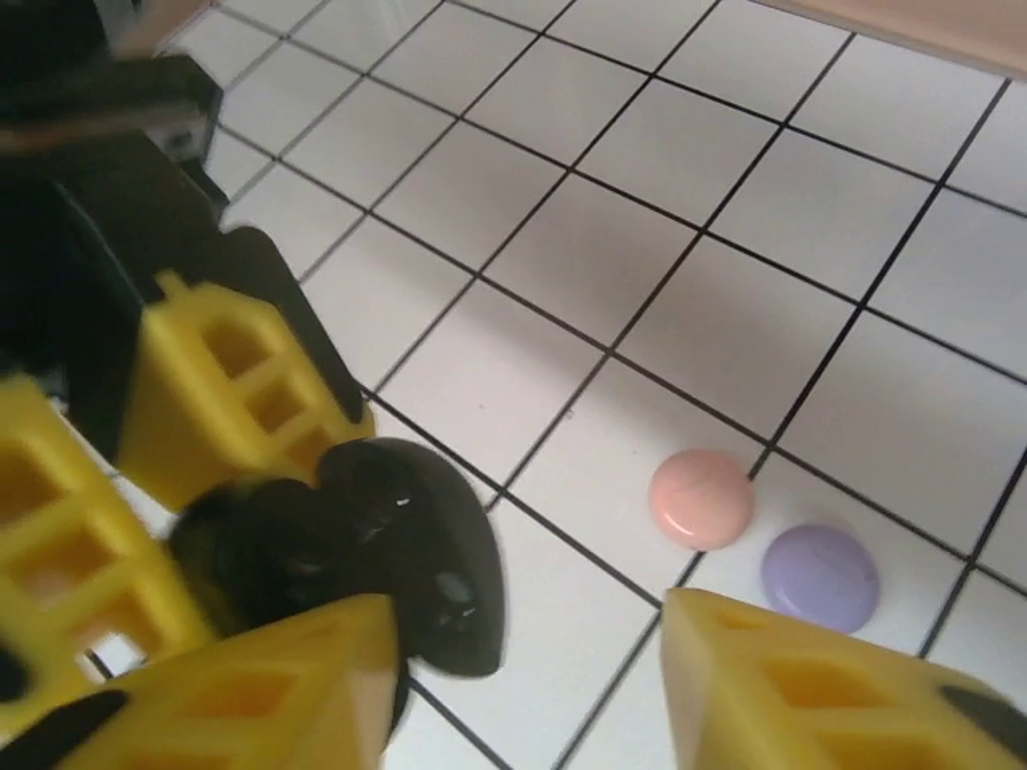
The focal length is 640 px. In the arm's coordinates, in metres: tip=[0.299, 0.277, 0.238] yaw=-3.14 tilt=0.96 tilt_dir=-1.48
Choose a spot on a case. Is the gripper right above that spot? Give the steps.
Case: pixel (393, 546)
Where the gripper would land: (593, 692)
Error right in the image ≈ -0.021 m
Error up in the image ≈ 0.013 m
Image right, in the arm's axes = (cos(yaw), sin(yaw)) = (cos(-3.14), sin(-3.14)) = (-1.000, -0.002)
Image up, in the arm's axes = (-sin(yaw), cos(yaw)) = (0.002, -1.000)
Move = error right * image right + error up * image up = -0.021 * (-1.000, -0.002) + 0.013 * (0.002, -1.000) = (0.021, -0.013) m
New position = tip + move = (0.299, 0.277) + (0.021, -0.013) = (0.320, 0.264) m
Length of the move = sqrt(0.021^2 + (-0.013)^2) = 0.025 m
Lined up (within 0.02 m)? 0.025 >= 0.02, so no
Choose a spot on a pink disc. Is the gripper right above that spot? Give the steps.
Pink disc: pixel (702, 498)
Where the gripper would land: (593, 692)
Error right in the image ≈ 0.058 m
Error up in the image ≈ 0.082 m
Image right, in the arm's axes = (cos(yaw), sin(yaw)) = (cos(-3.14), sin(-3.14)) = (-1.000, -0.002)
Image up, in the arm's axes = (-sin(yaw), cos(yaw)) = (0.002, -1.000)
Move = error right * image right + error up * image up = 0.058 * (-1.000, -0.002) + 0.082 * (0.002, -1.000) = (-0.058, -0.082) m
New position = tip + move = (0.299, 0.277) + (-0.058, -0.082) = (0.241, 0.195) m
Length of the move = sqrt((-0.058)^2 + (-0.082)^2) = 0.100 m
Lined up (within 0.02 m)? 0.100 >= 0.02, so no
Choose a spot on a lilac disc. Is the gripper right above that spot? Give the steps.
Lilac disc: pixel (822, 576)
Where the gripper would land: (593, 692)
Error right in the image ≈ 0.105 m
Error up in the image ≈ 0.043 m
Image right, in the arm's axes = (cos(yaw), sin(yaw)) = (cos(-3.14), sin(-3.14)) = (-1.000, -0.002)
Image up, in the arm's axes = (-sin(yaw), cos(yaw)) = (0.002, -1.000)
Move = error right * image right + error up * image up = 0.105 * (-1.000, -0.002) + 0.043 * (0.002, -1.000) = (-0.105, -0.043) m
New position = tip + move = (0.299, 0.277) + (-0.105, -0.043) = (0.194, 0.234) m
Length of the move = sqrt((-0.105)^2 + (-0.043)^2) = 0.113 m
Lined up (within 0.02 m)? 0.113 >= 0.02, so no
